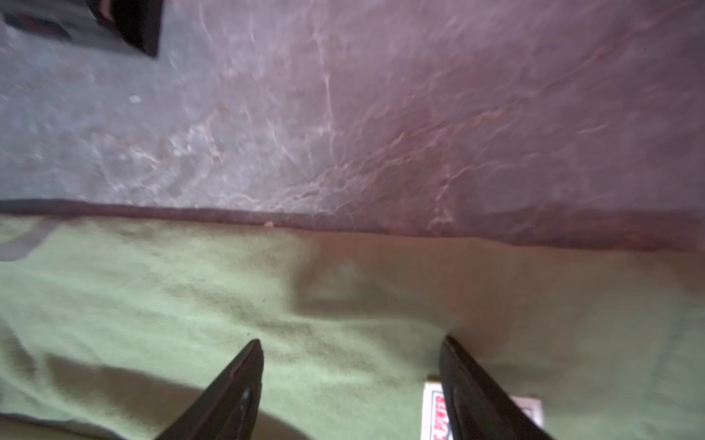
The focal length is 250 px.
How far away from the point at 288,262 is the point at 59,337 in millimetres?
158

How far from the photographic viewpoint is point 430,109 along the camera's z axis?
0.100m

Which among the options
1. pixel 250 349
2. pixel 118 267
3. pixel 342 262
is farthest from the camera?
pixel 118 267

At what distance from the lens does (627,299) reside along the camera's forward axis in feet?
0.289

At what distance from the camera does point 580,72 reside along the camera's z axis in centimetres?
8.8

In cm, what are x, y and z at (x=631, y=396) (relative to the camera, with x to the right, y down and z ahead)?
(10.3, 6.2, 8.9)

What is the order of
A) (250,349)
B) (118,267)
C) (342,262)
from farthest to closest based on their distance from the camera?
1. (118,267)
2. (342,262)
3. (250,349)

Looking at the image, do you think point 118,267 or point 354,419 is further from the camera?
point 118,267

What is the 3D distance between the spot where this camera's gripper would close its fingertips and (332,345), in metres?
0.020

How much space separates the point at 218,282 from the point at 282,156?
2.65 inches

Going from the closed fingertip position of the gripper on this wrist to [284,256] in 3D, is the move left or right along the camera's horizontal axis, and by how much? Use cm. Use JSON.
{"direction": "left", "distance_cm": 2.9}

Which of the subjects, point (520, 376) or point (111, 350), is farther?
point (111, 350)

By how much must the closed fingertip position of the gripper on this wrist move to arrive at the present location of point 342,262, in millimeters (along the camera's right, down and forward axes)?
(-2, -30, 16)

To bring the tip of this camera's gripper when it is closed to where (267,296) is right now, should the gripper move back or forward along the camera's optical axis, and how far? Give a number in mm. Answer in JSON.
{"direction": "forward", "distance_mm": 23}

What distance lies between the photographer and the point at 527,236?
0.096 m

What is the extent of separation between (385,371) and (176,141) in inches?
5.74

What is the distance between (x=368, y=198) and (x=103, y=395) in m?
0.180

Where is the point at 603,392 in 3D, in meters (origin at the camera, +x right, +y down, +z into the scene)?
(0.095, 0.062, 0.092)

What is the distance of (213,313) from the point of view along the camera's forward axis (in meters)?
0.124

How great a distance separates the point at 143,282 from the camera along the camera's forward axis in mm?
132

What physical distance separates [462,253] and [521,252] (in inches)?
0.84

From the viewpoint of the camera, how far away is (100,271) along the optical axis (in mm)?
139

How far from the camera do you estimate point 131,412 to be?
0.133 meters

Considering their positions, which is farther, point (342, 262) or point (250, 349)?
point (342, 262)

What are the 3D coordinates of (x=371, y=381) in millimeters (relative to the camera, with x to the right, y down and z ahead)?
(10, 69, 110)

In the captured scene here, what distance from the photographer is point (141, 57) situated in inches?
5.05

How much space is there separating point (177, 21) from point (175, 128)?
4.8 centimetres
